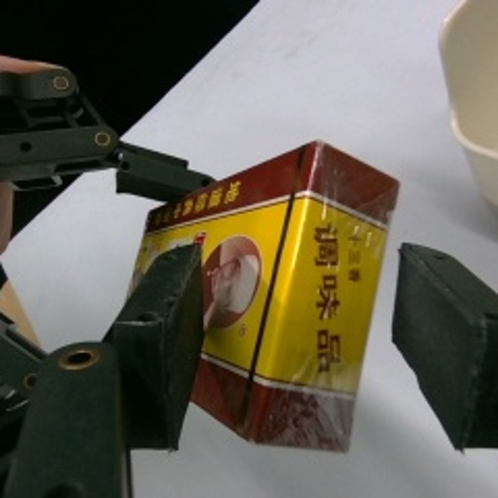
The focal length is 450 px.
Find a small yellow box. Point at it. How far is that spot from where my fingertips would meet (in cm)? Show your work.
Where the fingertips would meet: at (297, 283), depth ≈ 11.2 cm
Small yellow box: at (287, 223), depth ≈ 9.9 cm
Ahead = object depth - fingertip depth = 9.9 - 11.2 = -1.3 cm
Right of the fingertips ≈ -0.3 cm
Down from the fingertips ≈ -1.4 cm
Straight-line distance = √(ahead² + right² + down²) = √((-1.3)² + (-0.3)² + (-1.4)²) = 1.9 cm
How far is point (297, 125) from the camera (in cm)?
33.9
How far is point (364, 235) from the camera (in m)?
0.10
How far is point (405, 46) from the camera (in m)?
0.33
